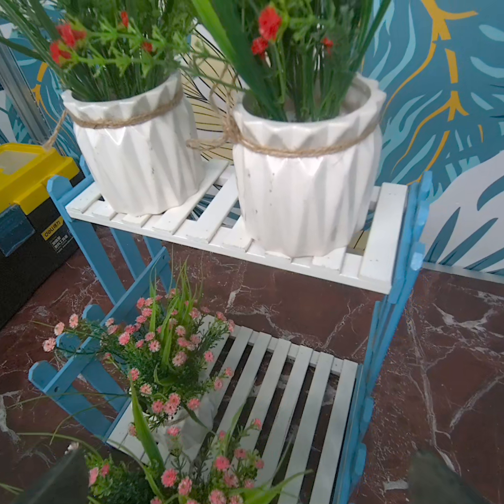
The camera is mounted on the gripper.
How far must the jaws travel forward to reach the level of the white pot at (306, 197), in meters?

0.118 meters

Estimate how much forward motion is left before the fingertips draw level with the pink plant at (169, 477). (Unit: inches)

2.7 inches

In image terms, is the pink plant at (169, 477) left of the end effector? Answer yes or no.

yes

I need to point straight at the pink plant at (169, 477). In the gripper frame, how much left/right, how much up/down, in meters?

0.050 meters left and 0.107 meters down

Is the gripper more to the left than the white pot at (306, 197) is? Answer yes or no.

yes

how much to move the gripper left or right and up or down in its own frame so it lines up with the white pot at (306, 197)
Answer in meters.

0.032 meters right and 0.048 meters up

